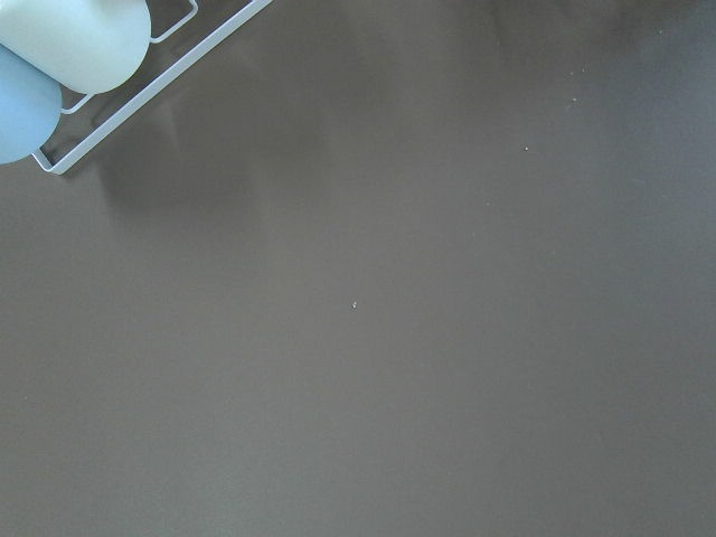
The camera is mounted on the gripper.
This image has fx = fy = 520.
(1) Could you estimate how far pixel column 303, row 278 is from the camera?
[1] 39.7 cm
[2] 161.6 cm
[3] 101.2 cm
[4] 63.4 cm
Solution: [1]
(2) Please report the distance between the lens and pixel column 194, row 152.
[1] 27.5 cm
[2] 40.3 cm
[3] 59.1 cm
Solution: [2]
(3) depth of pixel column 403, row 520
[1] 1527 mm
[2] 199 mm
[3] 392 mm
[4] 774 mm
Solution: [3]
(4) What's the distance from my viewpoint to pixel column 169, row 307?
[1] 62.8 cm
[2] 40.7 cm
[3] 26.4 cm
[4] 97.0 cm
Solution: [2]
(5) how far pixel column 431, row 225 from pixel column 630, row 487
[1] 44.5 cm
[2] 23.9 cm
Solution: [2]
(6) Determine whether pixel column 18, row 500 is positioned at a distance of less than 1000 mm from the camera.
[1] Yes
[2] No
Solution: [1]
